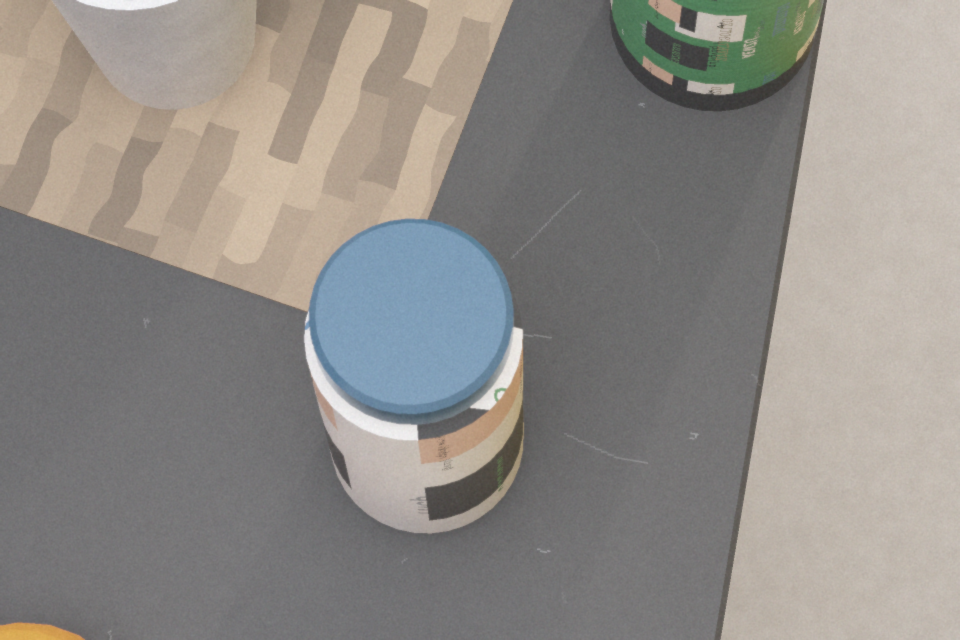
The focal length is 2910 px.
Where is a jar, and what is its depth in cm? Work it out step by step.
Pixel: (418, 374)
Edge pixels: (311, 375), (522, 375)
Span in the image = 522 - 311 = 211 px
Real span ≈ 5.9 cm
Distance = focal length × real span / span in the image = 2910 × 5.9 / 211 = 81.4 cm
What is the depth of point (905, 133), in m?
1.61
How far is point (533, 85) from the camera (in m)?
0.95
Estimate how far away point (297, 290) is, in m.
0.93
